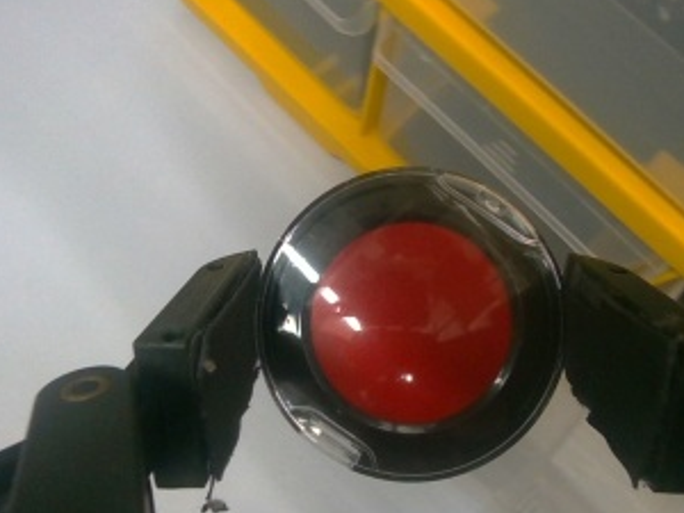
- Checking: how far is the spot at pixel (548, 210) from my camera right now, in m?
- ~0.155 meters.
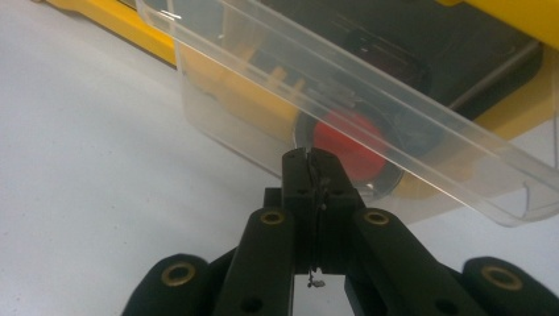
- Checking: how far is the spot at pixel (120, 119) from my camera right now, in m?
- ~0.161 meters.
